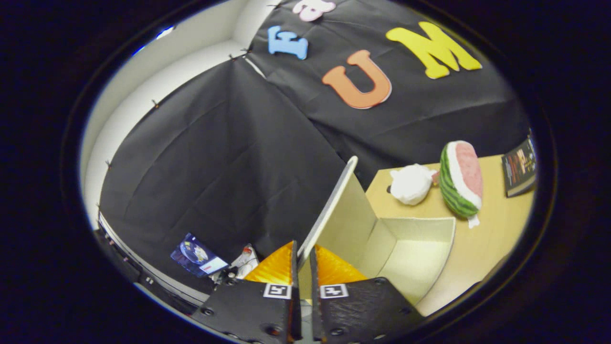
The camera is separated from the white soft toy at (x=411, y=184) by 439 mm.
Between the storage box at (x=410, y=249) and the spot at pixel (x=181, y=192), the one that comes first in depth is the storage box at (x=410, y=249).
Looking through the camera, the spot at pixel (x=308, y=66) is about 677 mm away.
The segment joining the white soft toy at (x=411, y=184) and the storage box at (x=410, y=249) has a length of 247 mm.
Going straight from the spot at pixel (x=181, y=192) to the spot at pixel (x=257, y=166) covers 585 mm.
